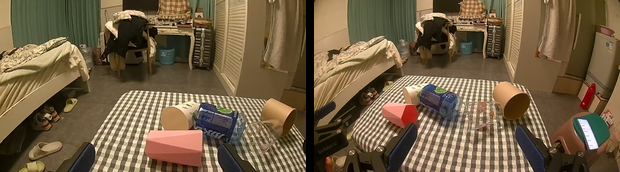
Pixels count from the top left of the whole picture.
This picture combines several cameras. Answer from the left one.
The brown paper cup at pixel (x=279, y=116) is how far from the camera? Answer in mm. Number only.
279
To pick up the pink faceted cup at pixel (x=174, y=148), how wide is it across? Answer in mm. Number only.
57
